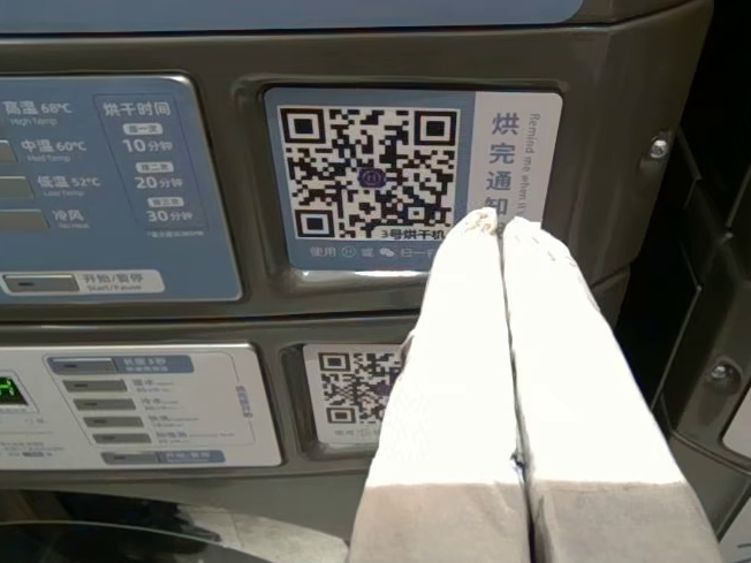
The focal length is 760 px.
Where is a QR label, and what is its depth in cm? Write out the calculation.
Location: (370, 154)
Opposite edges: (287, 173), (456, 173)
Apparent size = 456 - 287 = 169 px
Real size ≈ 6.0 cm
Distance = focal length × real size / apparent size = 760 × 6.0 / 169 = 27.0 cm
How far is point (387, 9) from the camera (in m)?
0.222
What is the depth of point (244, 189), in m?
0.269
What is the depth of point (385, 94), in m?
0.245
